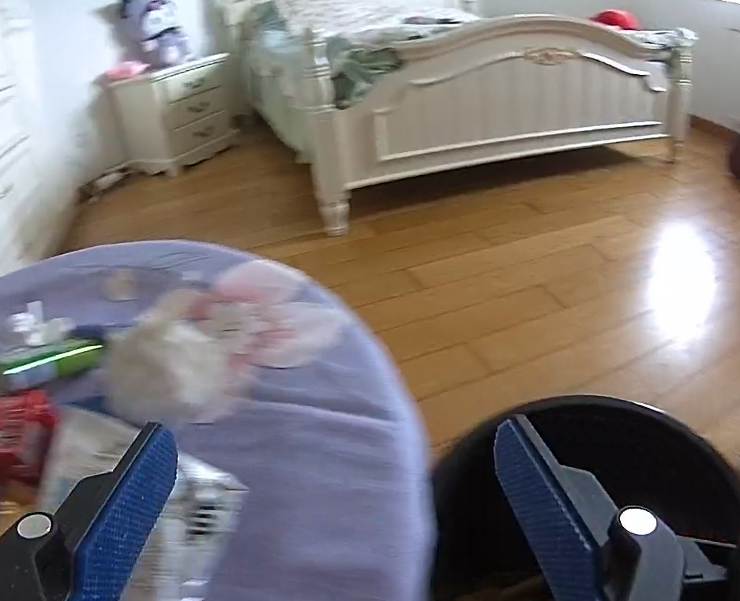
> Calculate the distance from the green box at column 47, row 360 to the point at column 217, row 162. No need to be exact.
8 feet
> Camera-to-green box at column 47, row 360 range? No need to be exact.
1 foot
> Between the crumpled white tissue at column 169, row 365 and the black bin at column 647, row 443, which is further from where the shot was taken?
The black bin
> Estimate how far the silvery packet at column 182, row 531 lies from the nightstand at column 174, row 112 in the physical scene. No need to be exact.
9 feet
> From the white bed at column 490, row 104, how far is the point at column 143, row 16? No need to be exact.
7 feet
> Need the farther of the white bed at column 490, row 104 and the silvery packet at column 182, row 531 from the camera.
The white bed
